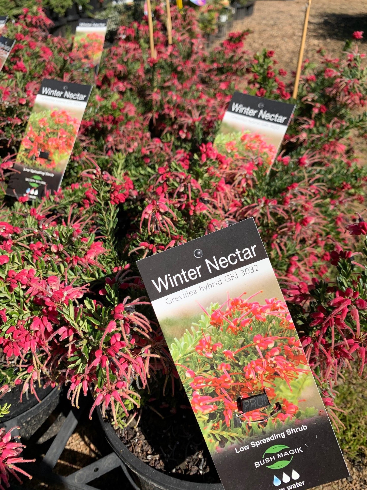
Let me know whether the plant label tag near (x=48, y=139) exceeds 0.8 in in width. yes
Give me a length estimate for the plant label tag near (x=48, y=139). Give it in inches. 5 in
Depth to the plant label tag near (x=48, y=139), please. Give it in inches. 19 in
